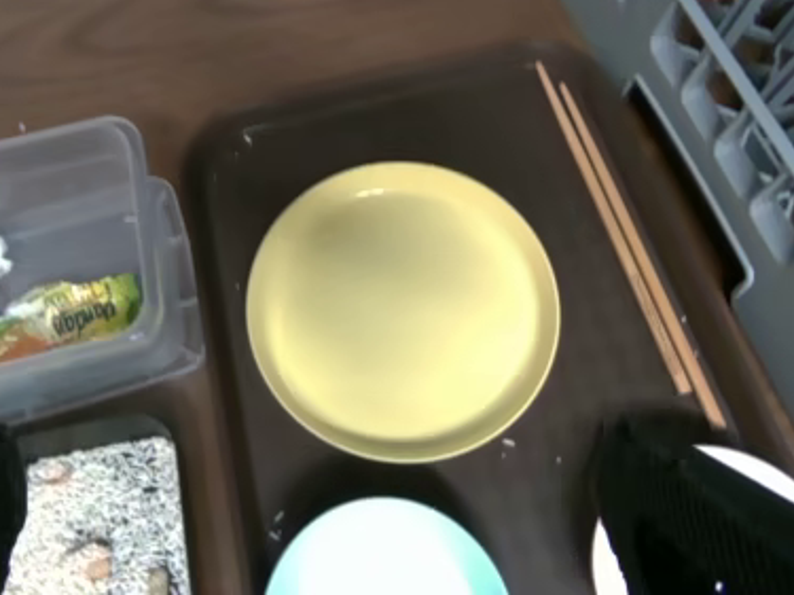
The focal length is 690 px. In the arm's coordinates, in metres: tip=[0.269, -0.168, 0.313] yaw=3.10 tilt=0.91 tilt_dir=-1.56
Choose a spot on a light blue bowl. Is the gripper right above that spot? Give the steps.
Light blue bowl: at (380, 545)
Where the gripper would land: (336, 524)
Gap right in the image ≈ 0.021 m
Gap up in the image ≈ -0.009 m
Image right, in the arm's axes = (cos(yaw), sin(yaw)) = (cos(3.10), sin(3.10)) = (-0.999, 0.042)
Image up, in the arm's axes = (-sin(yaw), cos(yaw)) = (-0.042, -0.999)
Move = gap right · image right + gap up · image up = 0.021 · (-0.999, 0.042) + (-0.009) · (-0.042, -0.999) = (-0.021, 0.010) m
Target = tip + move = (0.269, -0.168) + (-0.021, 0.010) = (0.248, -0.158) m
Length of the move = √((-0.021)² + 0.010²) = 0.023 m
Lined up (within 0.02 m)? 0.023 ≥ 0.02, so no
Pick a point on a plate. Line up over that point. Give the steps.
Plate: at (405, 316)
Where the gripper would land: (336, 524)
Gap right in the image ≈ 0.042 m
Gap up in the image ≈ 0.118 m
Image right, in the arm's axes = (cos(yaw), sin(yaw)) = (cos(3.10), sin(3.10)) = (-0.999, 0.042)
Image up, in the arm's axes = (-sin(yaw), cos(yaw)) = (-0.042, -0.999)
Move = gap right · image right + gap up · image up = 0.042 · (-0.999, 0.042) + 0.118 · (-0.042, -0.999) = (-0.047, -0.116) m
Target = tip + move = (0.269, -0.168) + (-0.047, -0.116) = (0.222, -0.284) m
Length of the move = √((-0.047)² + (-0.116)²) = 0.125 m
Already lined up (within 0.02 m)? 0.125 ≥ 0.02, so no
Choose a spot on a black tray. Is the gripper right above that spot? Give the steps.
Black tray: at (460, 115)
Where the gripper would land: (336, 524)
Gap right in the image ≈ 0.089 m
Gap up in the image ≈ 0.261 m
Image right, in the arm's axes = (cos(yaw), sin(yaw)) = (cos(3.10), sin(3.10)) = (-0.999, 0.042)
Image up, in the arm's axes = (-sin(yaw), cos(yaw)) = (-0.042, -0.999)
Move = gap right · image right + gap up · image up = 0.089 · (-0.999, 0.042) + 0.261 · (-0.042, -0.999) = (-0.100, -0.257) m
Target = tip + move = (0.269, -0.168) + (-0.100, -0.257) = (0.169, -0.425) m
Length of the move = √((-0.100)² + (-0.257)²) = 0.276 m
Lined up (within 0.02 m)? 0.276 ≥ 0.02, so no
